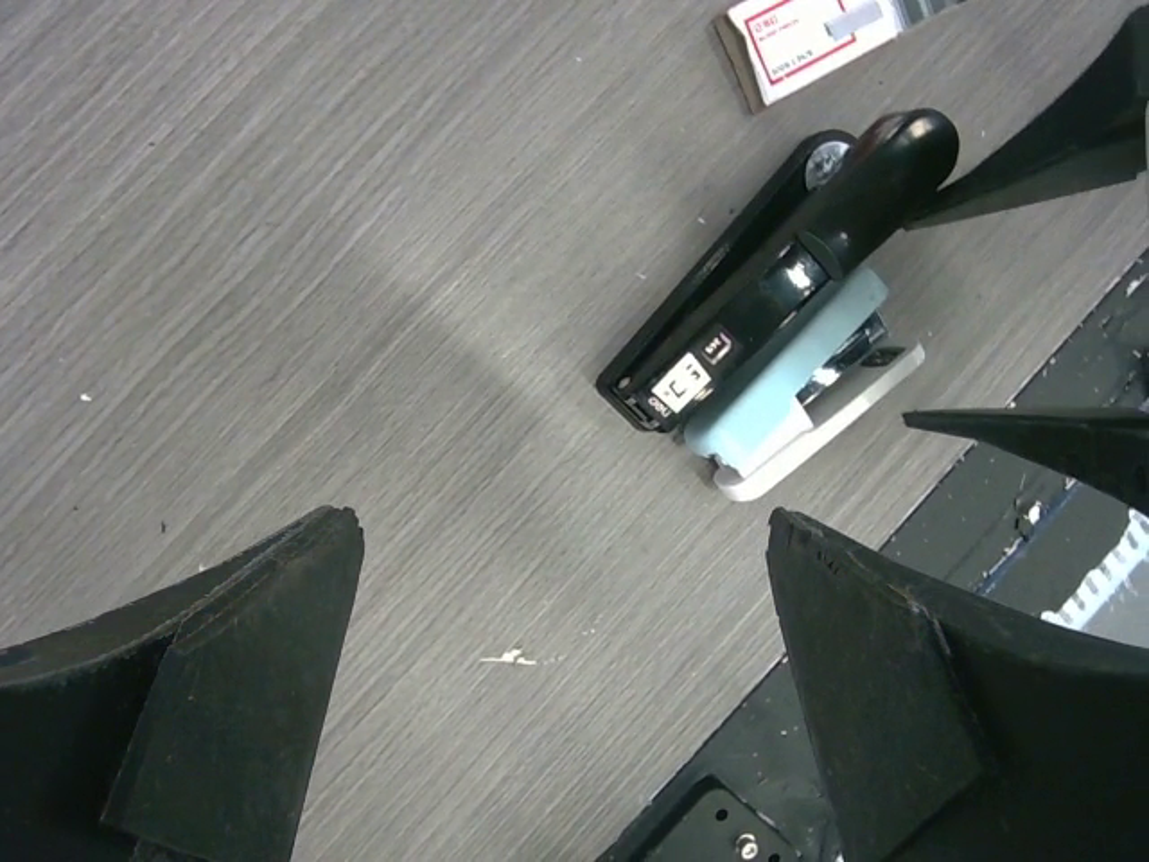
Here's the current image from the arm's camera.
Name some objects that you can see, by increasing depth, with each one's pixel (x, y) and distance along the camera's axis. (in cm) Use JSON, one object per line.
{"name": "black stapler", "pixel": [839, 196], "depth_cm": 23.8}
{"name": "red and white box", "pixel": [776, 49], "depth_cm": 27.6}
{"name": "light blue stapler", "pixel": [828, 369], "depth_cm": 28.7}

